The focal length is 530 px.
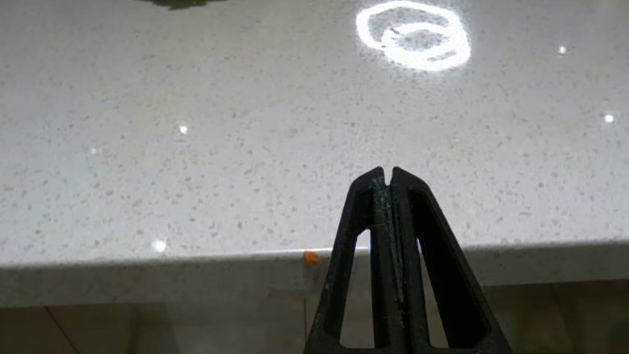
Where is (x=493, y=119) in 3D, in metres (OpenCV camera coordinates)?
(0.120, -0.038, 0.347)

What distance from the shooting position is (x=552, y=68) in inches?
15.36

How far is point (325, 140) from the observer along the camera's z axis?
331mm

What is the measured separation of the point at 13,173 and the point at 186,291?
0.124 meters

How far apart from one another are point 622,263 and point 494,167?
91 millimetres

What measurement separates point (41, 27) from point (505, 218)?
379 mm

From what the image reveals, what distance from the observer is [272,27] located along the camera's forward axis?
430mm

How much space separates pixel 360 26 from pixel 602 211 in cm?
23.9

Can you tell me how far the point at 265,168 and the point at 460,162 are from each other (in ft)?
0.389

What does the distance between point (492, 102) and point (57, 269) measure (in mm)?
287

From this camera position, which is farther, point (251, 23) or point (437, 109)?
point (251, 23)

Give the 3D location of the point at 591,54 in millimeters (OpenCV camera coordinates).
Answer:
(217, -95, 403)

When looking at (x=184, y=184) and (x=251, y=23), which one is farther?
(x=251, y=23)

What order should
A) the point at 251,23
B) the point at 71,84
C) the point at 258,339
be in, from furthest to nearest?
the point at 258,339, the point at 251,23, the point at 71,84

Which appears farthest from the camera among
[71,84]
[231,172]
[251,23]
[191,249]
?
[251,23]

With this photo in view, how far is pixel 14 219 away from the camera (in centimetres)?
28.5

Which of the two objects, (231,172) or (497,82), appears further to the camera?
(497,82)

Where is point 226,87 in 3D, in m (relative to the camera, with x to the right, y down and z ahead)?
(-0.060, -0.061, 0.371)

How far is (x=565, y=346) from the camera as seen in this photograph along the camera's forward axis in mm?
1149

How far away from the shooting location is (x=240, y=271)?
27.7 centimetres

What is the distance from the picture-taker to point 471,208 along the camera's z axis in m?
0.290

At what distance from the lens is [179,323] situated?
121.9cm

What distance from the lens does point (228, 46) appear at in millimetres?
410
